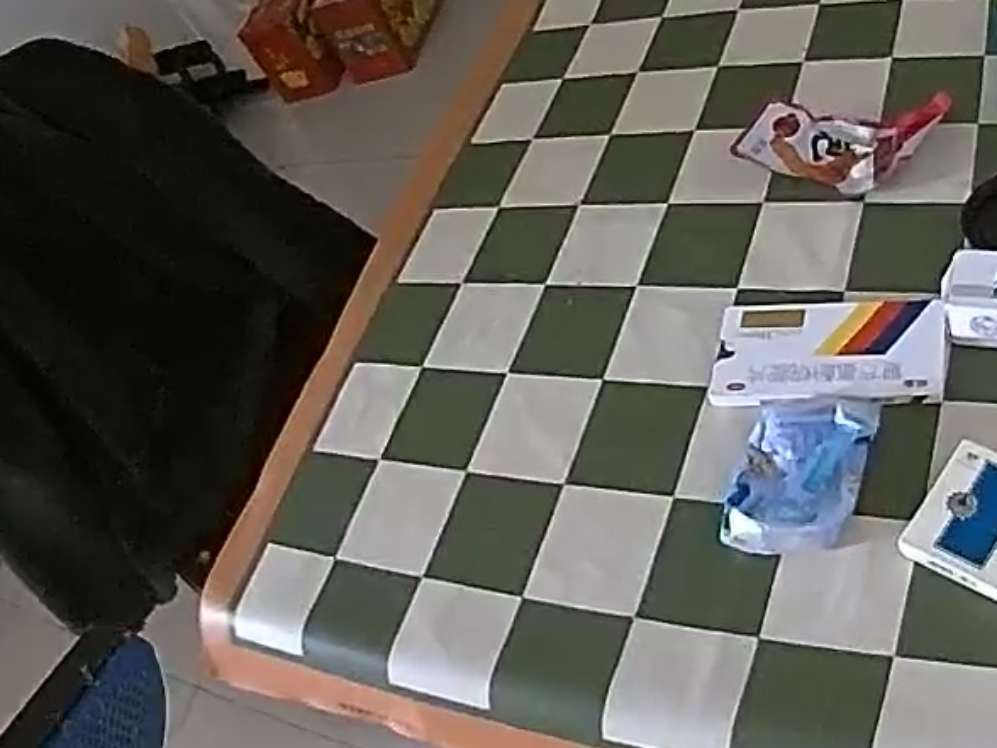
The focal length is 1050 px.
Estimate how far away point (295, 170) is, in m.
2.320
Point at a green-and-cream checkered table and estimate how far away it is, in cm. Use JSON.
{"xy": [540, 641], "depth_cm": 61.2}
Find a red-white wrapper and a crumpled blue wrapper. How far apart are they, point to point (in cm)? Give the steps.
Red-white wrapper: at (838, 146), depth: about 76.1 cm
Crumpled blue wrapper: at (796, 472), depth: about 58.7 cm
Difference across the image: about 22.9 cm
Depth difference = 76.1 - 58.7 = 17.4 cm
Straight-line distance = sqrt(difference across the image^2 + depth difference^2) = sqrt(22.9^2 + 17.4^2) = 28.8 cm
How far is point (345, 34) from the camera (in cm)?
233.3
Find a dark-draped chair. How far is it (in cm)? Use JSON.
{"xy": [66, 289], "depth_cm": 105.8}
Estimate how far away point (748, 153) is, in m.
0.794
